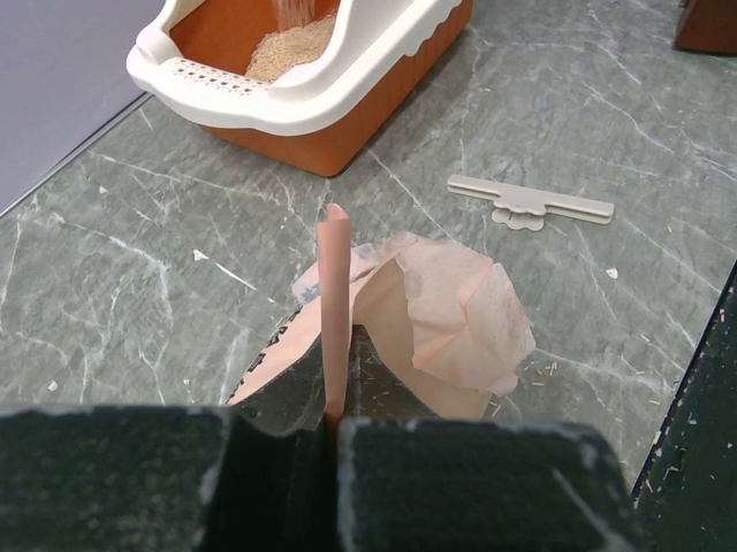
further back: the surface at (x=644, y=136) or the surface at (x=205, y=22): the surface at (x=205, y=22)
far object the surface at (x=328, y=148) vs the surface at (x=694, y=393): the surface at (x=328, y=148)
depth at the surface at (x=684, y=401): 30 cm
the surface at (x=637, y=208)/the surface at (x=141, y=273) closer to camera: the surface at (x=637, y=208)
